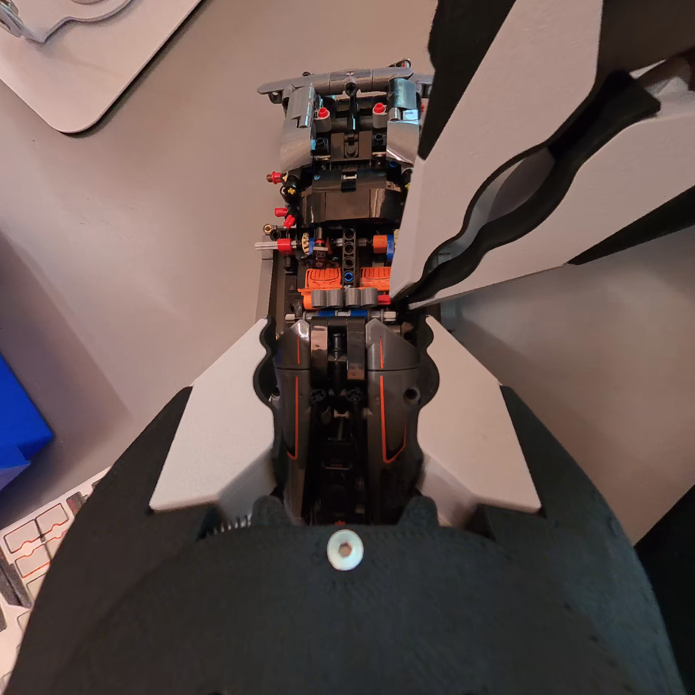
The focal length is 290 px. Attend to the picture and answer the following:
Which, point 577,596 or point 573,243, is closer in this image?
point 577,596

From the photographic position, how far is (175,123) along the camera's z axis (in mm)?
218

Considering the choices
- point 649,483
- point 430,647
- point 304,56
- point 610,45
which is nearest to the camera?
point 430,647

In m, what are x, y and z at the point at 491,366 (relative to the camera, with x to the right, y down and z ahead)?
(0.090, 0.012, 0.182)

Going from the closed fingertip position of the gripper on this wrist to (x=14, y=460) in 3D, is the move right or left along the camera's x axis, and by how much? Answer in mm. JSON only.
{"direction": "left", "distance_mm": 201}

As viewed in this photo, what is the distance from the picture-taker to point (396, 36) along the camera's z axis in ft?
0.666

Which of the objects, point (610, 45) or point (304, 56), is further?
point (304, 56)

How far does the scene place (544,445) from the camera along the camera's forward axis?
7.2cm

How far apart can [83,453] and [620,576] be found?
28.4 centimetres

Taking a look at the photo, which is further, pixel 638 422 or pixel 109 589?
pixel 638 422

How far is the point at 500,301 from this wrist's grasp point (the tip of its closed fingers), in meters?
0.102

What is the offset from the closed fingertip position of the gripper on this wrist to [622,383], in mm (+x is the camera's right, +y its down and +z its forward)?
(163, 37, 21)

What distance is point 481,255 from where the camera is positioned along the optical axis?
102 millimetres

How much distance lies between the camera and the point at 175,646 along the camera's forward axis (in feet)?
0.130

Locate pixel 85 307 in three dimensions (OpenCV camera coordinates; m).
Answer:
(-0.193, -0.030, 0.215)

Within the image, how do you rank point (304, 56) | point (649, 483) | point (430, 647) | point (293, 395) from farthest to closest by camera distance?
point (304, 56)
point (649, 483)
point (293, 395)
point (430, 647)

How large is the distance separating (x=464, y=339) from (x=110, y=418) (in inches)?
9.83

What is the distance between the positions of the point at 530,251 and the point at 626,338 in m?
0.135

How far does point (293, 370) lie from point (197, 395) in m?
0.049

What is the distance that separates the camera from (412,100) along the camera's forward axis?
0.154 metres

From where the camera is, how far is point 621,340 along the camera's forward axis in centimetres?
17.5

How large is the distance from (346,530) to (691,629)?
0.725 feet

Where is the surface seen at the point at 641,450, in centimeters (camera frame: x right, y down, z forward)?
(17.1, 6.0, 16.9)

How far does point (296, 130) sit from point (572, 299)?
188 millimetres

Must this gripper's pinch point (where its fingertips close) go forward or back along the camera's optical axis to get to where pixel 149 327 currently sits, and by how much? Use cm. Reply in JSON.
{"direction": "forward", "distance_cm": 5.7}

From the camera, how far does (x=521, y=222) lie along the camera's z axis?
0.095 metres

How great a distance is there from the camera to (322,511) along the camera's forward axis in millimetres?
127
